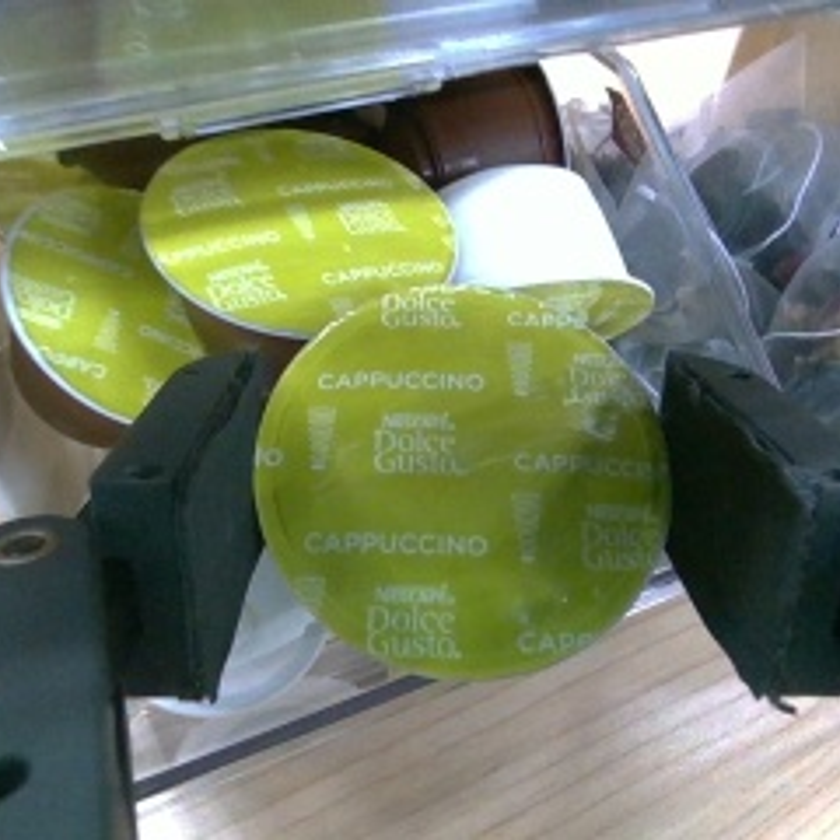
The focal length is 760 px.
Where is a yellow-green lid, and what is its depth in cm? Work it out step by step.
Position in the image: (460, 477)
Endpoints: (257, 483), (666, 483)
Apparent span = 666 − 257 = 409 px
Actual span ≈ 4.7 cm
Distance = focal length × actual span / apparent span = 760 × 4.7 / 409 = 8.7 cm
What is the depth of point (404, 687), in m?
0.106
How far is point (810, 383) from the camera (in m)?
0.158
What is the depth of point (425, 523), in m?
0.084
